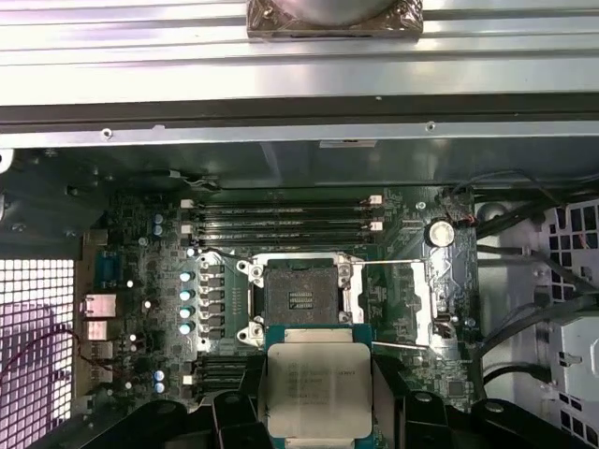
How far into the scene is the surface at 278,19, counting from the camera (cm)?
Answer:
33.2cm, roughly.
Length of the straight line joining the surface at 508,372 and the surface at 590,193 (cm)?
Answer:
About 15.2cm, straight-line.
Can you tell if the surface at 508,372 is more than 39cm away from the camera?
Answer:
nope
Please compute the straight-line distance between the surface at 261,150 and the surface at 278,19. In cm, please.
Answer:
Looks like 18.3cm.
How far is the surface at 261,150 from me, looking through this camera (cm)?
Answer:
About 21.8cm from the camera.
From where the camera is, is the surface at 555,281 the more distant one compared to the surface at 589,365?
Answer:
yep
